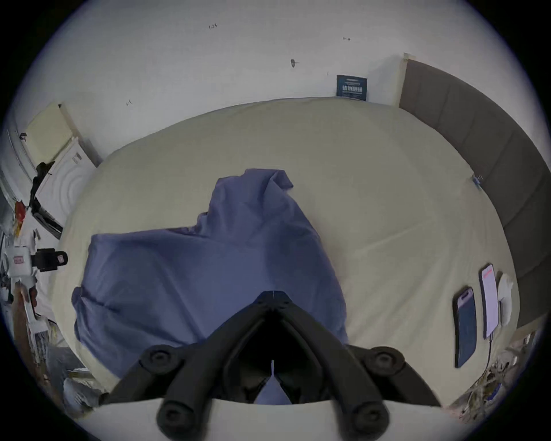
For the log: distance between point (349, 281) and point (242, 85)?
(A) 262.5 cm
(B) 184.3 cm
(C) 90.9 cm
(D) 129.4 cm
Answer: C
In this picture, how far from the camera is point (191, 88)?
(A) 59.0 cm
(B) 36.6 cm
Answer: A
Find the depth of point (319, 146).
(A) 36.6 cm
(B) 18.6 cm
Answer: A
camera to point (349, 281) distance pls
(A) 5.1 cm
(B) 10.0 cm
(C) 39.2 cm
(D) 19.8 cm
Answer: D
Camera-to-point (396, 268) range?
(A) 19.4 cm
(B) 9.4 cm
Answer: A
